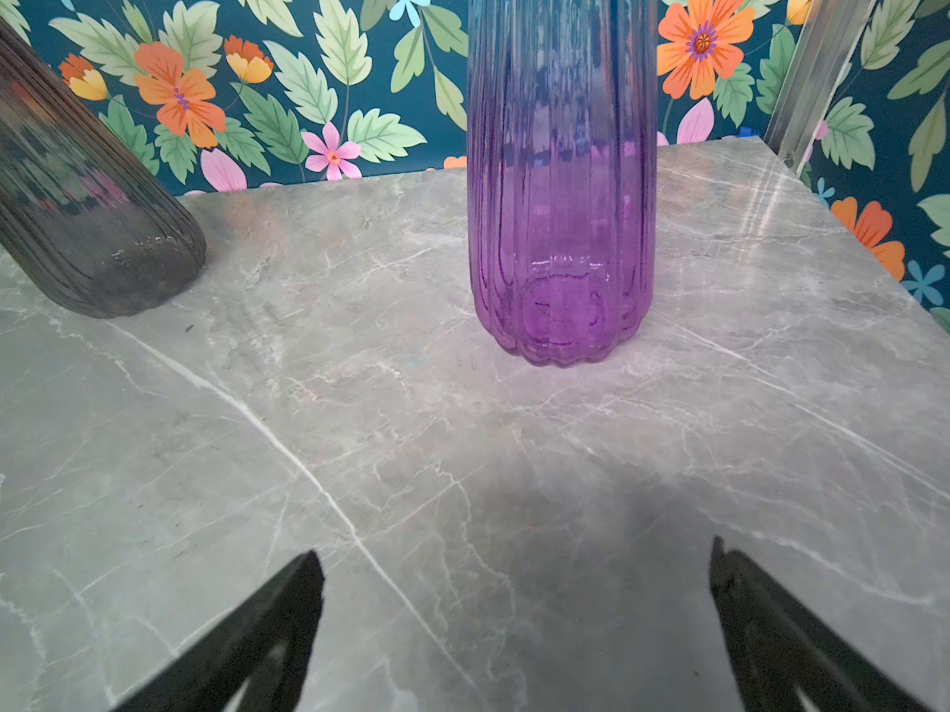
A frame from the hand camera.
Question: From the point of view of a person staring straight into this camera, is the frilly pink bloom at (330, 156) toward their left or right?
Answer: right

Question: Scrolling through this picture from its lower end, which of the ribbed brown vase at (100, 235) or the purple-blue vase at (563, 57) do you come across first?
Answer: the ribbed brown vase

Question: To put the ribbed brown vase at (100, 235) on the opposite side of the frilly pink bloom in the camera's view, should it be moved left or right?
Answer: right

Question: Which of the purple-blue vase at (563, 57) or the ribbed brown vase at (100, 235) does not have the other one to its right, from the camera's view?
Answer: the purple-blue vase

